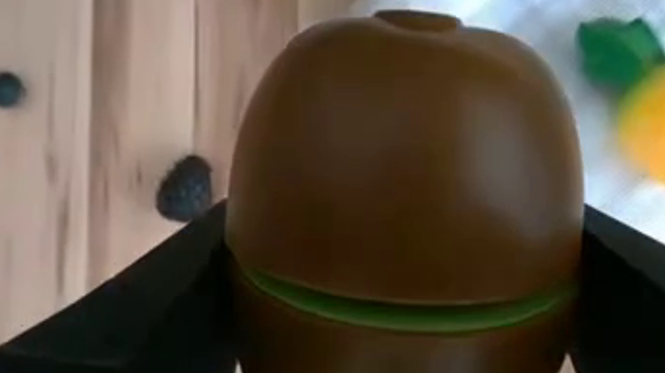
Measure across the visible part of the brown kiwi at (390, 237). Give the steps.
Actual size: about 4.9 cm
Endpoints: (225, 237), (580, 237)
Size in pixels = 580 - 225 = 355 px
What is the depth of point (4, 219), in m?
0.264
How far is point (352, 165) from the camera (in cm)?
7.7
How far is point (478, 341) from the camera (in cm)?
7.7
